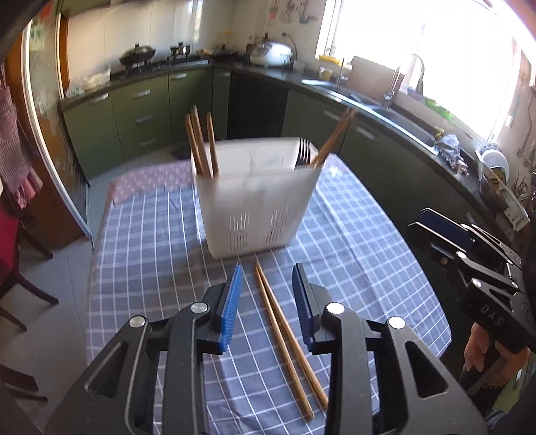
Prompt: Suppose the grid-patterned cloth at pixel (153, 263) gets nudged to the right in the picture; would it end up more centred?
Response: Yes

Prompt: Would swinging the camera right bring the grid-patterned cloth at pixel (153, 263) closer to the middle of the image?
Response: No

